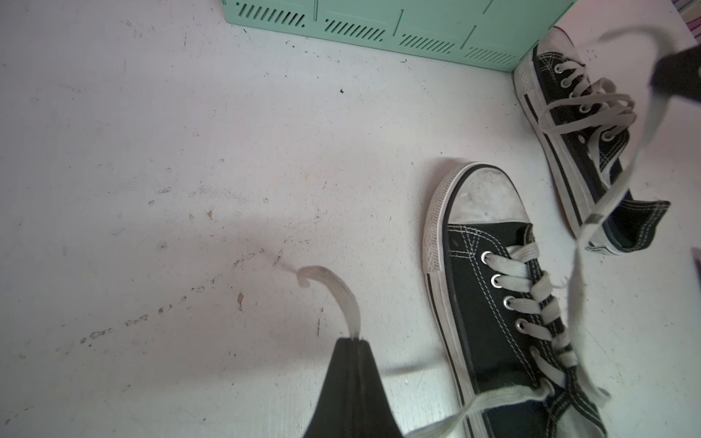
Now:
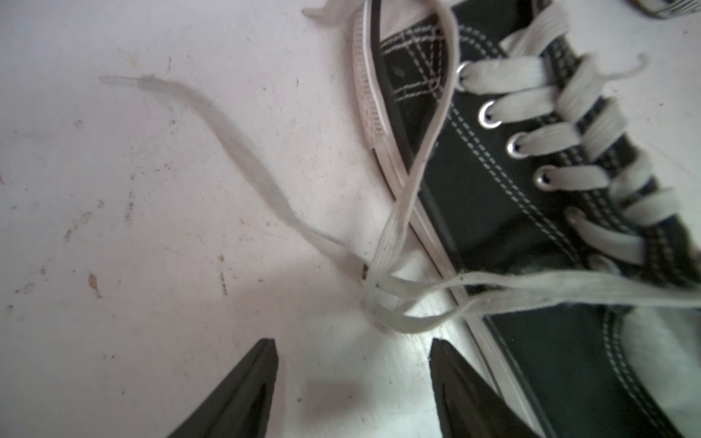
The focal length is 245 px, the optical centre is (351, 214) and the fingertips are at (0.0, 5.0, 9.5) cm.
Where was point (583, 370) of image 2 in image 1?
out of view
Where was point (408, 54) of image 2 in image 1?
[462, 236]
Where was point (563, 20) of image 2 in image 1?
[537, 252]
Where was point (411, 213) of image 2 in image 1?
[444, 320]
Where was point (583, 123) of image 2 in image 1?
[542, 304]
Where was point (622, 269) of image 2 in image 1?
[555, 389]
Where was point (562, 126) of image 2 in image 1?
[532, 301]
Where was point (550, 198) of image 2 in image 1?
[522, 337]
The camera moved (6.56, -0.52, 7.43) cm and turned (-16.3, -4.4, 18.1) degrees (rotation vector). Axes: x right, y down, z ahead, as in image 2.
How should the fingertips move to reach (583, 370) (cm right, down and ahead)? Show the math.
Match in image 1: out of view, so can't triangulate
Estimated depth ≈ 9.5 cm
Right of the camera ≈ 9.0 cm
Down from the camera ≈ 5.7 cm
Offset = (right, down, depth) - fingertips = (9.0, 5.7, 9.5) - (0.0, 5.0, 9.5) = (9.0, 0.7, 0.0) cm
Between the fingers? no
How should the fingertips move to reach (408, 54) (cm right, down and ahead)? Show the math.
Match in image 1: (462, 236)
Lens distortion: small
Corrected for the turn = (462, 236) rotated by (16.3, 4.4, -18.1) degrees = (480, 124)
Disparity in x = 480 - 408 = 72 px
Pixels from centre = 480 - 351 = 129 px
Depth = (focal length · move right - pixels from centre · move ahead) / disparity = (245 · 6.56 - 129 · 7.43) / 72 = (1607.2 - 958.47) / 72 = 648.73 / 72 = 9.0 cm
Right of the camera ≈ 2.1 cm
Down from the camera ≈ -5.6 cm
Offset = (right, down, depth) - fingertips = (2.1, -5.6, 9.0) - (0.0, 5.0, 9.5) = (2.1, -10.6, -0.5) cm
Between the fingers? no
